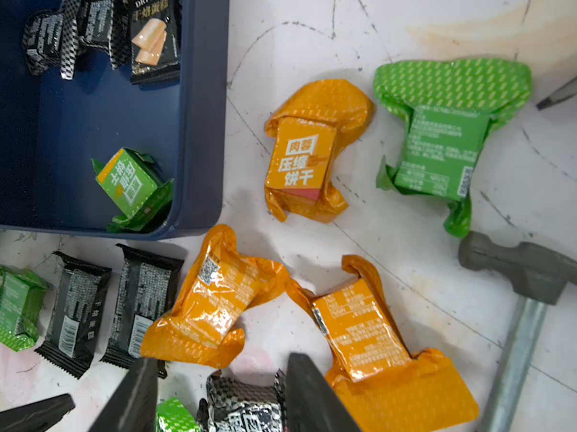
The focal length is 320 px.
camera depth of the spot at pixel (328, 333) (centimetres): 18.7
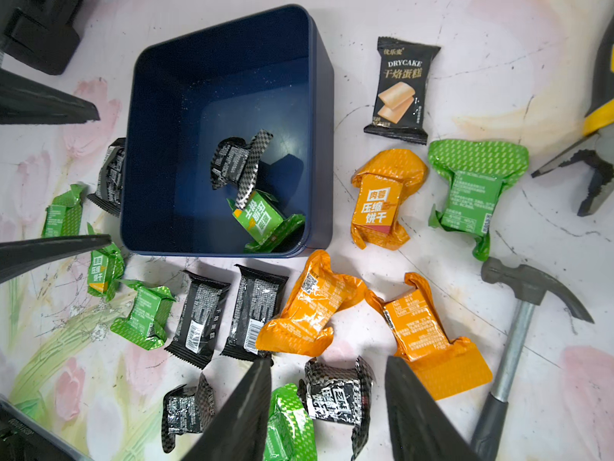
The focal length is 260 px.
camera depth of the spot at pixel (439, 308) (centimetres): 19.8
